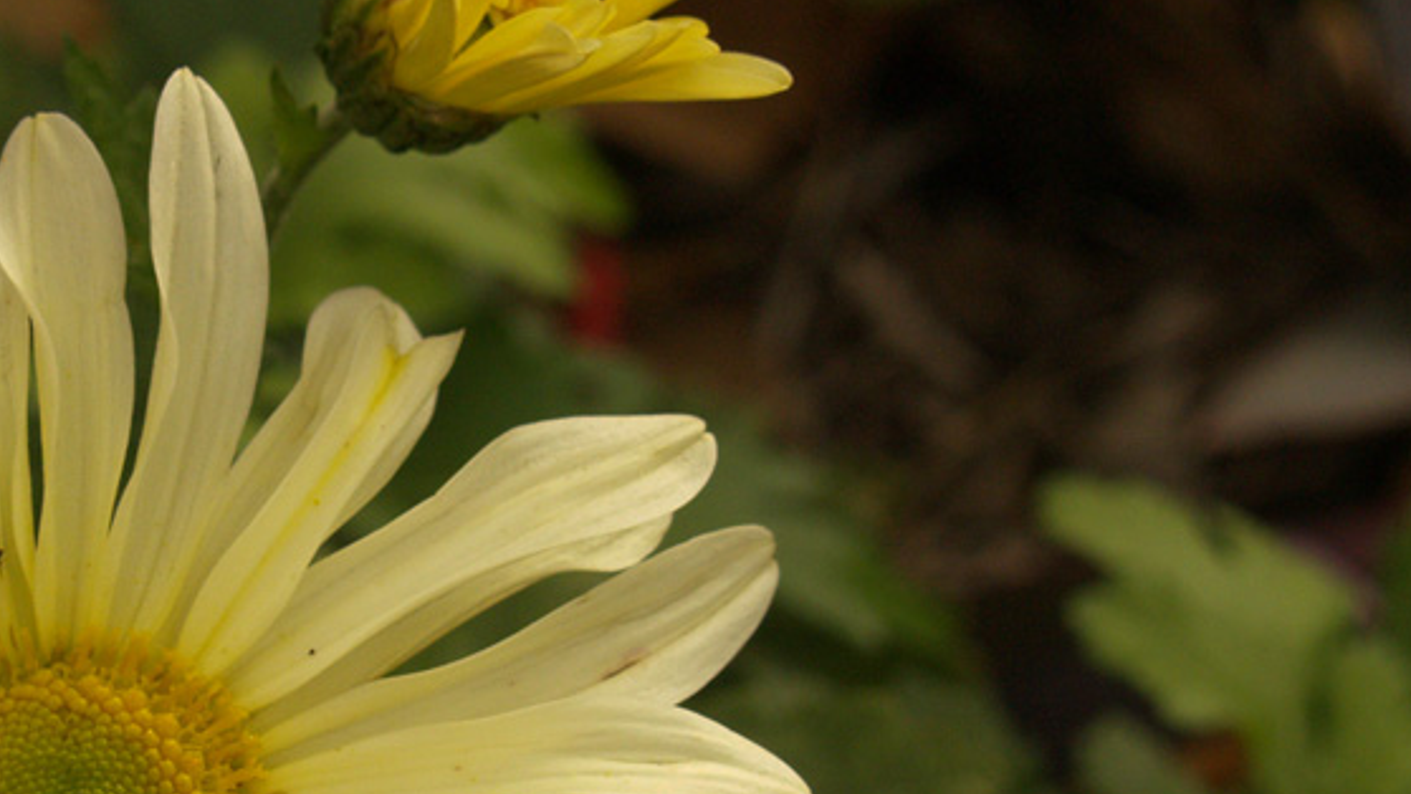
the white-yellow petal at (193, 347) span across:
0.005 meters
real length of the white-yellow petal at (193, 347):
0.029 meters
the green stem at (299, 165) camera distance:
0.175 meters
